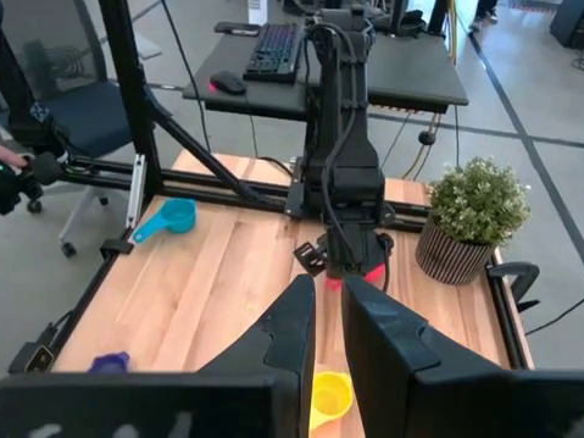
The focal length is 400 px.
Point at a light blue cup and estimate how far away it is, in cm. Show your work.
Pixel: (173, 219)
Endpoints: (143, 223), (196, 211)
Span in pixels = sqrt((196 - 143)^2 + (223 - 211)^2) = 54 px
Physical span: about 10.5 cm
Distance = focal length * physical span / span in pixels = 400 * 10.5 / 54 = 77.8 cm
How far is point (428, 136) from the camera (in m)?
1.48
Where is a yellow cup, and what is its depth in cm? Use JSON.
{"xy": [331, 393], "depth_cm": 58.2}
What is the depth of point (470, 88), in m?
3.60
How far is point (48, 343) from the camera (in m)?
0.59
